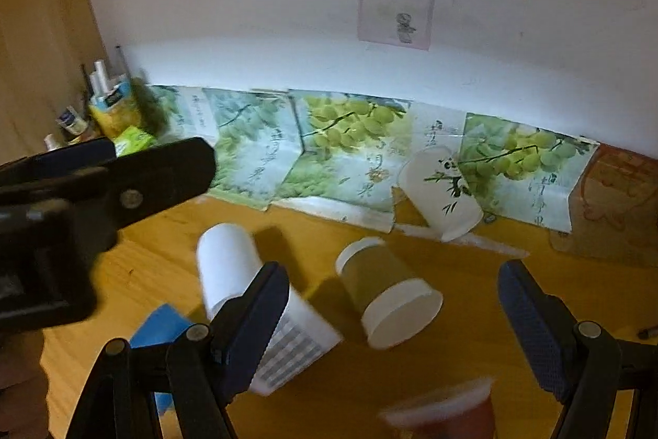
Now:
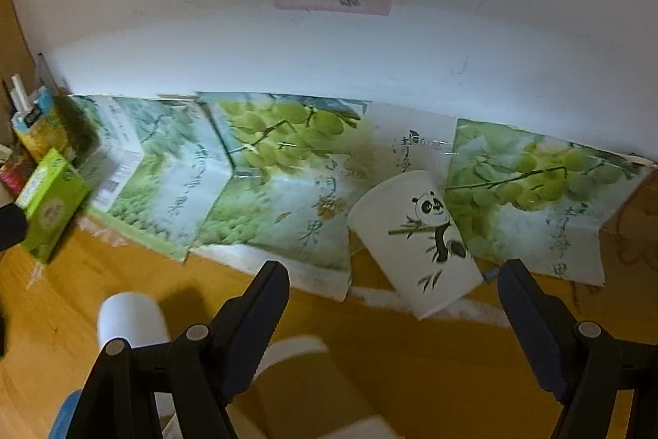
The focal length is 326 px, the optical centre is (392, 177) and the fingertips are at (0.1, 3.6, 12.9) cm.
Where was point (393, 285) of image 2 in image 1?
[425, 216]
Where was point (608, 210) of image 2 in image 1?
[572, 180]
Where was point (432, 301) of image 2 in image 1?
[451, 223]
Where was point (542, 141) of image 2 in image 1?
[519, 127]
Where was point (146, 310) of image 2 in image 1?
[244, 235]
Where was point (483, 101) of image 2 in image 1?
[482, 102]
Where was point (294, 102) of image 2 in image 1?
[362, 100]
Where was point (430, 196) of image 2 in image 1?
[449, 160]
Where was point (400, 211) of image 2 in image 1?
[431, 167]
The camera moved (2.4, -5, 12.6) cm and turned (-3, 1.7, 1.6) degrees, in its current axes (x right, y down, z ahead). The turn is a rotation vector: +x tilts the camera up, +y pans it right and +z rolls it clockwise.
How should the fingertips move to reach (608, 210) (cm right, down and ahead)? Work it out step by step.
In image 1: (572, 180)
Lens distortion: too large to triangulate
Estimated depth ~ 23.3 cm
Right of the camera ~ 18.5 cm
Down from the camera ~ 2.8 cm
From the fingertips = (right, down, depth) - fingertips = (18.5, 2.8, 23.3) - (0.1, 3.6, 12.9) = (18.4, -0.8, 10.4) cm
Between the fingers? no
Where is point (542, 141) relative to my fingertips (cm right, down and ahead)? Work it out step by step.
In image 1: (519, 127)
Lens distortion: small
Without the rotation = (519, 127) rotated by (3, -1.7, -1.6) degrees = (507, 107)
Parallax in x = 507 - 542 = -35 px
Pixels from centre = 507 - 392 = 115 px
Depth = (focal length * move right - pixels from centre * move ahead) / parallax = (326 * 2.4 - 115 * 12.6) / (-35) = (782.4 - 1449) / (-35) = -666.6 / (-35) = 19.0 cm
Right of the camera ~ 9.5 cm
Down from the camera ~ -2.3 cm
From the fingertips = (right, down, depth) - fingertips = (9.5, -2.3, 19.0) - (0.1, 3.6, 12.9) = (9.4, -5.9, 6.1) cm
Between the fingers? no
